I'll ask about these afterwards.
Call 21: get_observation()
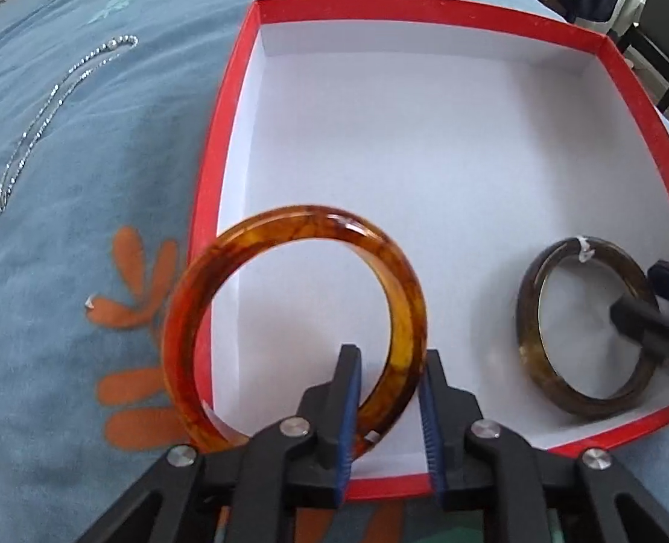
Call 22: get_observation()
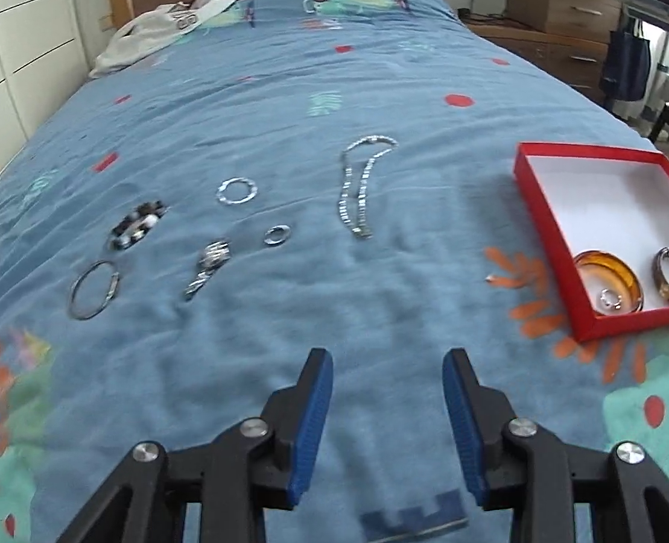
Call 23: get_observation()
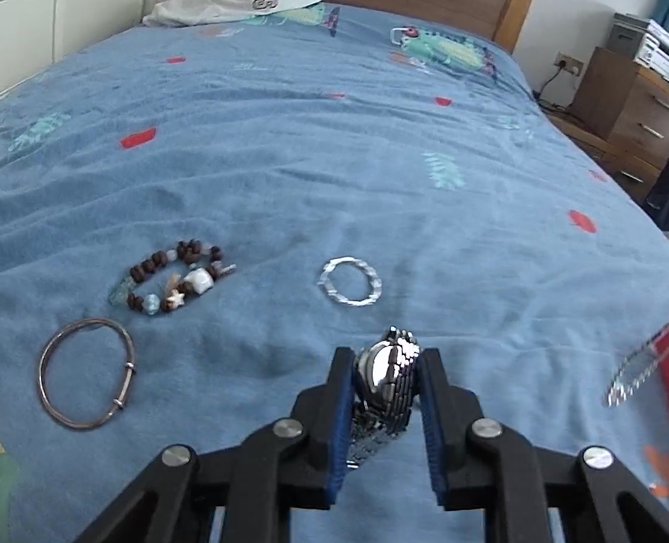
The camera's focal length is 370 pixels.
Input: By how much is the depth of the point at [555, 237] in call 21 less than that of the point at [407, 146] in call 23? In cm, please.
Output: 30.2cm.
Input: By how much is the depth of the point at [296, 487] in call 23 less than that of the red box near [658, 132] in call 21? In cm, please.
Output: 5.3cm.
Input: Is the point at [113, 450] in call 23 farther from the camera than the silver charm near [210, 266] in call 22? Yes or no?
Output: No.
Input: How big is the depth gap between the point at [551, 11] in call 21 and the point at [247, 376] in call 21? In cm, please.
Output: 17.5cm.
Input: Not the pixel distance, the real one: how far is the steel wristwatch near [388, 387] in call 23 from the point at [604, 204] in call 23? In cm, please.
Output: 57.3cm.
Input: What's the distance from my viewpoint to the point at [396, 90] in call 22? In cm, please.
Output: 52.8cm.
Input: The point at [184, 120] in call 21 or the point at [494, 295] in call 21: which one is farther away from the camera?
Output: The point at [184, 120] in call 21.
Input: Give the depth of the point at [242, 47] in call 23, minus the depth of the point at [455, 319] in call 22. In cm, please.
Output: 47.8cm.
